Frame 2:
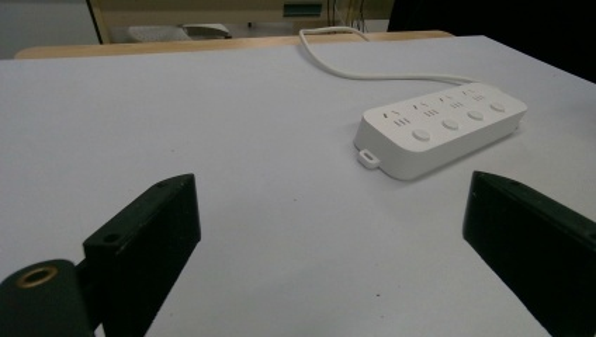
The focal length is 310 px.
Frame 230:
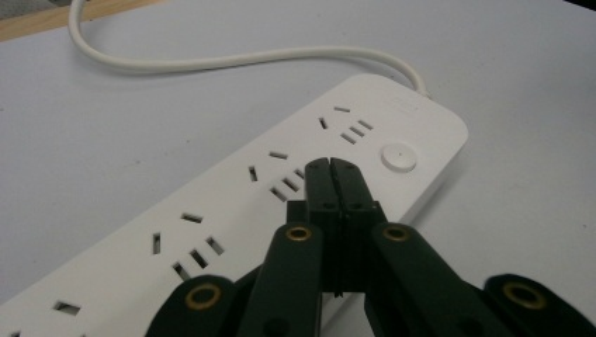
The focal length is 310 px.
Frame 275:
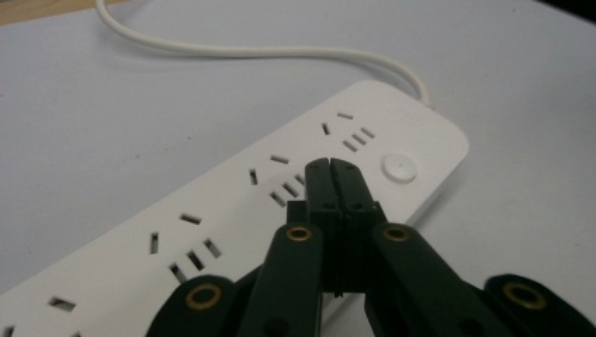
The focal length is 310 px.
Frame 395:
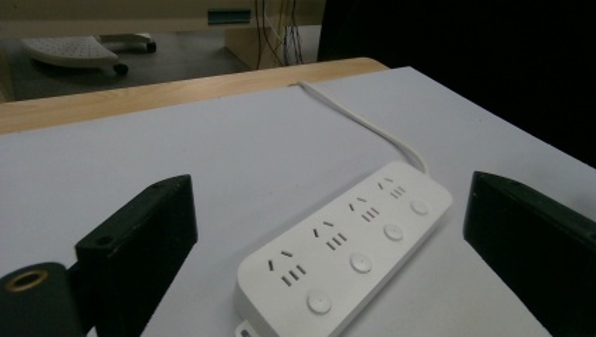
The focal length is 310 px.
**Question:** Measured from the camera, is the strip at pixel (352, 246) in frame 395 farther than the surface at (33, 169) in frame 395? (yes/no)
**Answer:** no

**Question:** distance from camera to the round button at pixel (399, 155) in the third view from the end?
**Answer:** 12.7cm

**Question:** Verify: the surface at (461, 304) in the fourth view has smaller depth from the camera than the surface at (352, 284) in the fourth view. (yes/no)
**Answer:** no

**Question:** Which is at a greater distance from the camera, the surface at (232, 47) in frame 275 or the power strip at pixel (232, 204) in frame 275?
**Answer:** the surface at (232, 47) in frame 275

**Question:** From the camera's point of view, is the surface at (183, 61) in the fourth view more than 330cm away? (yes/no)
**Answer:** no

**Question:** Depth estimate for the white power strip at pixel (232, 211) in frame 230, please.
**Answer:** 11.0cm

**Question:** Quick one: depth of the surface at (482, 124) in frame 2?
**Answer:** 28.9cm

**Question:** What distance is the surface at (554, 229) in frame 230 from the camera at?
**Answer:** 14.5cm

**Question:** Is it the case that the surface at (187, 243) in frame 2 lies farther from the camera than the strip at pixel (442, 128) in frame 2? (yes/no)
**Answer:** no

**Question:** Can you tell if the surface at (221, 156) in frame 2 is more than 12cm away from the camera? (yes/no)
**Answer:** yes

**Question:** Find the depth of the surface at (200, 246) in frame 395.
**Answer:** 23.1cm

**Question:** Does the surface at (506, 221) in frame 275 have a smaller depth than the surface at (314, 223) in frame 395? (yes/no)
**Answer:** yes

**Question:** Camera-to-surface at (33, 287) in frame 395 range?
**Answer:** 5.4cm

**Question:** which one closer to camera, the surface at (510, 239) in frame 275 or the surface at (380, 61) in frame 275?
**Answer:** the surface at (510, 239) in frame 275

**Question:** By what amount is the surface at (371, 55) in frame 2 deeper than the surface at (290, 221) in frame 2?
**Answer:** 26.4cm

